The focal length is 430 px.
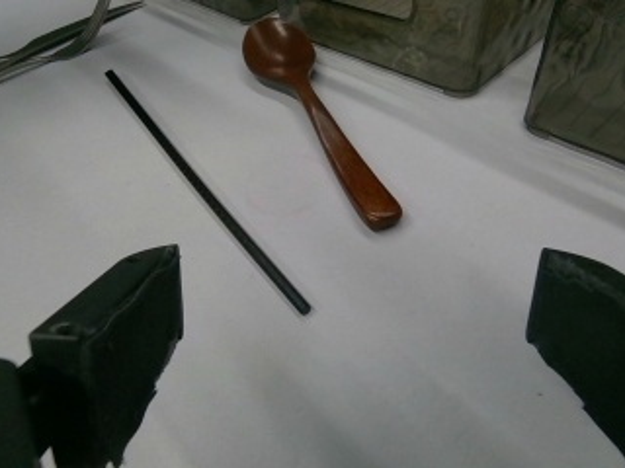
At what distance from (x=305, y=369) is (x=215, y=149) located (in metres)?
0.131

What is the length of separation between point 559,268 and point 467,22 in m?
0.153

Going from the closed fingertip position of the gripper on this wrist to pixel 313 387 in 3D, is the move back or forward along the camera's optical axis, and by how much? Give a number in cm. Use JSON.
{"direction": "forward", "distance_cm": 2.0}

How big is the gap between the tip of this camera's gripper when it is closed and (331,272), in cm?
4.8

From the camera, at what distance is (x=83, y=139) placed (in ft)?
0.813

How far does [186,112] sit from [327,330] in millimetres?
168

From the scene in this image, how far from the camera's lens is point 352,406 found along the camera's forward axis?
127 mm

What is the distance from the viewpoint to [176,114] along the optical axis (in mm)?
249

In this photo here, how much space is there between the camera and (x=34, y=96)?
0.964ft

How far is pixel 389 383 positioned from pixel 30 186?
0.693 ft

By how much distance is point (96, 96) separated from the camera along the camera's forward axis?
28.0 centimetres

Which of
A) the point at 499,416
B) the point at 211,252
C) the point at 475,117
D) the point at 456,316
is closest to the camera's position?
the point at 499,416

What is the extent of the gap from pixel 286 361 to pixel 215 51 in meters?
0.237

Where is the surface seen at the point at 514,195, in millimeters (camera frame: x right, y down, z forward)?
(81, -15, 170)

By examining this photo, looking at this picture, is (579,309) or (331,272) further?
(331,272)

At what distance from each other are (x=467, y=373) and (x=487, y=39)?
0.157m

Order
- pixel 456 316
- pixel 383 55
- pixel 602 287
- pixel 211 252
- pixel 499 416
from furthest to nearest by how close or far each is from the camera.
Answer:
pixel 383 55 → pixel 211 252 → pixel 456 316 → pixel 499 416 → pixel 602 287

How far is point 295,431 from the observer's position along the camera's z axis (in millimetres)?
125

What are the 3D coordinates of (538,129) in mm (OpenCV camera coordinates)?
(102, -47, 192)

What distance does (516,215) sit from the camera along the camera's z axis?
6.45 inches

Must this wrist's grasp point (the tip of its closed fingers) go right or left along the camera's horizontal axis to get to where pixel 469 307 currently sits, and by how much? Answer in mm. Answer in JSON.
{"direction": "right", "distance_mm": 44}

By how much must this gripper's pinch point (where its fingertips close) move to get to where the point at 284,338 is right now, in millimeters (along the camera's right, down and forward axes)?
(-18, 29, 33)

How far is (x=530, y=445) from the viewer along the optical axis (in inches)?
4.46

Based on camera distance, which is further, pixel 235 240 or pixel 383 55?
pixel 383 55

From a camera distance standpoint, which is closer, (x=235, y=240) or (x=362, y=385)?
(x=362, y=385)

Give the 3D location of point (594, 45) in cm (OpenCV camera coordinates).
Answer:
(10.4, -7.0, 15.6)

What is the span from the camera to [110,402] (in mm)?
62
